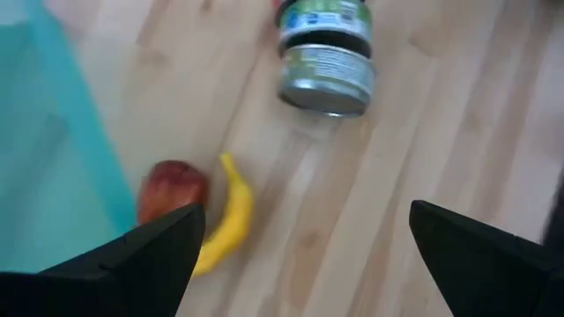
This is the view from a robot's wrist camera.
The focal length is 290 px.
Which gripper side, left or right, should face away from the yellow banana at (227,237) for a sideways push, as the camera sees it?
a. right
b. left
a
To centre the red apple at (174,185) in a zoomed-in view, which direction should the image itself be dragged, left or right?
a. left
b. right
b
